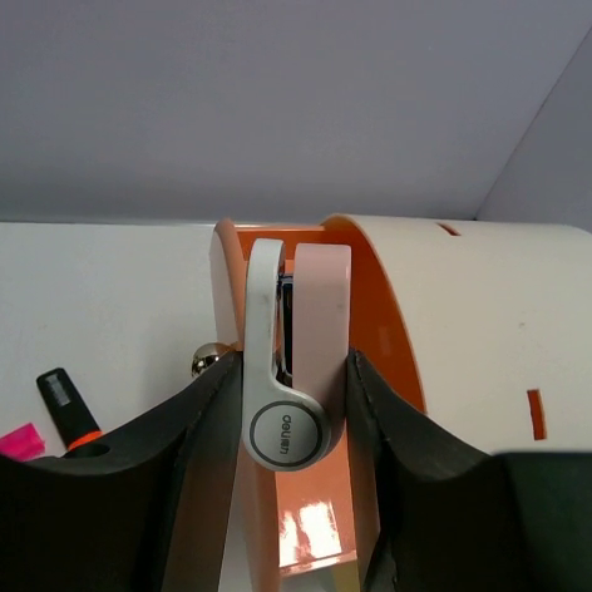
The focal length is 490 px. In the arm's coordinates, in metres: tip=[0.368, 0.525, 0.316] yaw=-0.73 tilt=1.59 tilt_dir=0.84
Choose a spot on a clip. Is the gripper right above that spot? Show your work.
Clip: at (284, 433)
Going straight down, the gripper lands at: (295, 363)
Offset right in the picture ≈ -0.003 m
Offset up in the picture ≈ -0.024 m
Picture right, in the arm's axes = (cos(yaw), sin(yaw)) = (cos(-0.73), sin(-0.73)) = (0.745, -0.667)
Picture up, in the arm's axes = (-sin(yaw), cos(yaw)) = (0.667, 0.745)
Move = offset right × picture right + offset up × picture up = -0.003 × (0.745, -0.667) + (-0.024) × (0.667, 0.745) = (-0.018, -0.016) m
Goal = tip + move = (0.368, 0.525) + (-0.018, -0.016) = (0.350, 0.509) m
Length of the move = √((-0.018)² + (-0.016)²) = 0.024 m
Lined up (within 0.02 m)? 0.024 ≥ 0.02, so no
